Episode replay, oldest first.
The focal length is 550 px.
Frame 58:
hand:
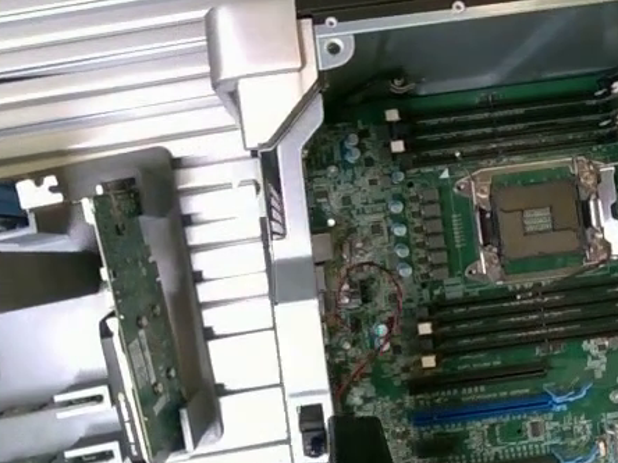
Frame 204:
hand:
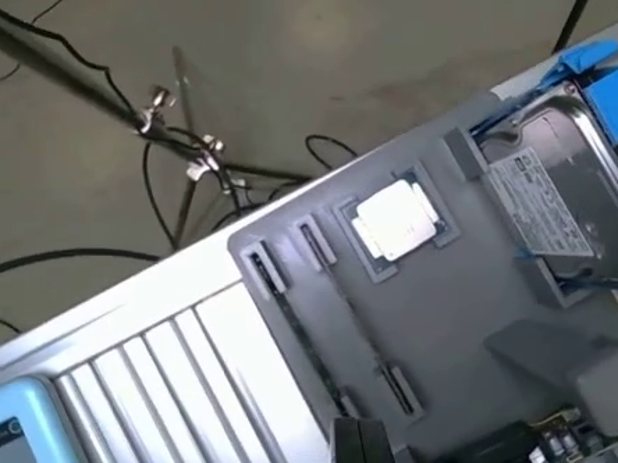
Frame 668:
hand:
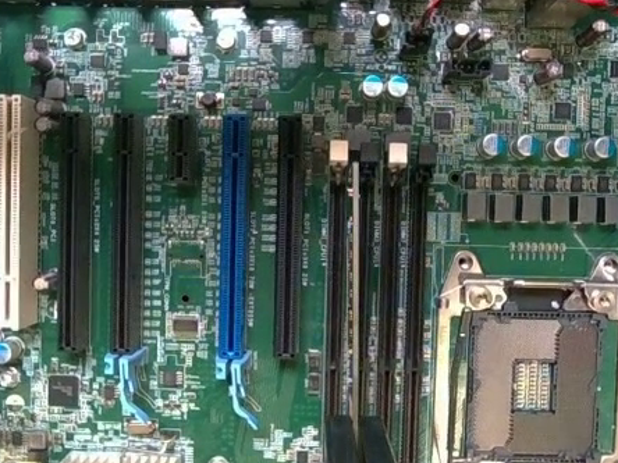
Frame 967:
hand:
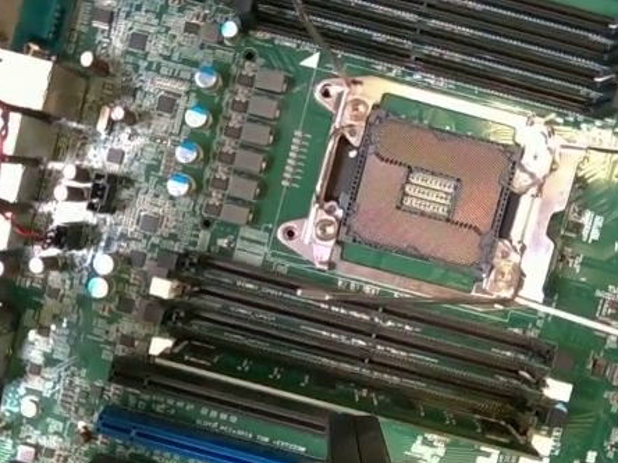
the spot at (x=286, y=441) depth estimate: 22 cm
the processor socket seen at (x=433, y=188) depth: 21 cm
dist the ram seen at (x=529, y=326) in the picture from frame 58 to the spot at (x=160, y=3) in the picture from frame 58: 33 cm
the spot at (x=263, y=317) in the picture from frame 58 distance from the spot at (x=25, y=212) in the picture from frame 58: 17 cm
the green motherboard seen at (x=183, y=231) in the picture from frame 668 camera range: 21 cm
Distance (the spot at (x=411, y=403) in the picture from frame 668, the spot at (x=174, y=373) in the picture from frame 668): 9 cm
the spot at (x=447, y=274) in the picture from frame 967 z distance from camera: 21 cm
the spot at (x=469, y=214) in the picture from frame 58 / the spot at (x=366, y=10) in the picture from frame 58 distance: 19 cm
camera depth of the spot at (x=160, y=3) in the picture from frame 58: 38 cm
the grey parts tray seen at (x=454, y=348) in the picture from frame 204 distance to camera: 36 cm
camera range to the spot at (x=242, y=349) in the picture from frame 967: 21 cm
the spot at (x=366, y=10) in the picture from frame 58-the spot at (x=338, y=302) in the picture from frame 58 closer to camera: the spot at (x=366, y=10) in the picture from frame 58
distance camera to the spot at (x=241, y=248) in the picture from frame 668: 20 cm
